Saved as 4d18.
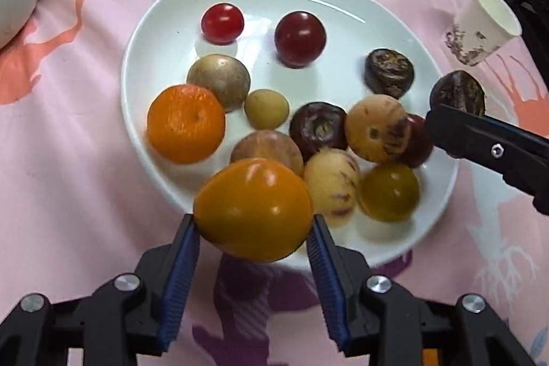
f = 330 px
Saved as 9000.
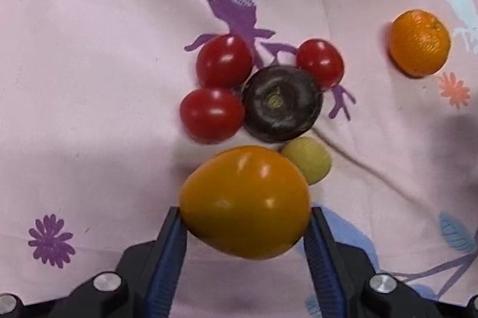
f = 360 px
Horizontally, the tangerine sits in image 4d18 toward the left.
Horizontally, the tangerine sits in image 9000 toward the right.
